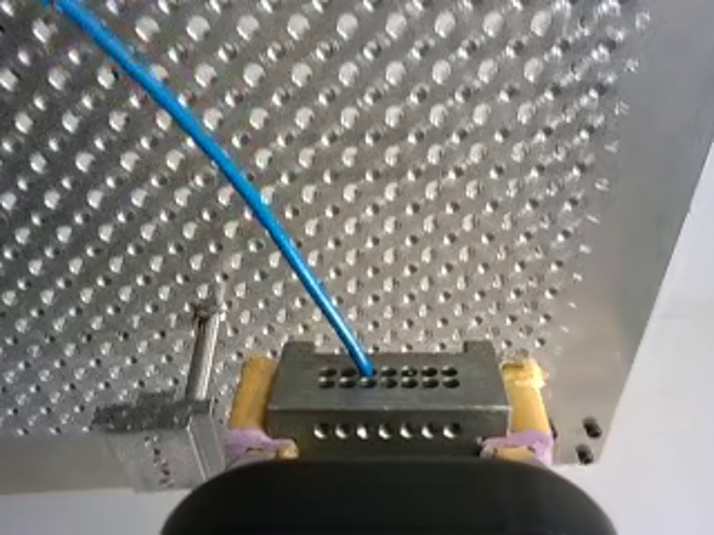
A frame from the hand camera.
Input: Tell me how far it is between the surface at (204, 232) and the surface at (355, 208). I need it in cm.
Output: 7.7
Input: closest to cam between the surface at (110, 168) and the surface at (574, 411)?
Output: surface at (110, 168)
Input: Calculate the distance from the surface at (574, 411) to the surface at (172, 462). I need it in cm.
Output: 27.3
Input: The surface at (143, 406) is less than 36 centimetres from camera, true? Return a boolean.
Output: true
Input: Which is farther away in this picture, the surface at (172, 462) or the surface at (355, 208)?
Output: surface at (355, 208)
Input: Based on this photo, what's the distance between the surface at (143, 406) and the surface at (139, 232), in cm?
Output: 10.0
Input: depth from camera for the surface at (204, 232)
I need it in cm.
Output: 33.8
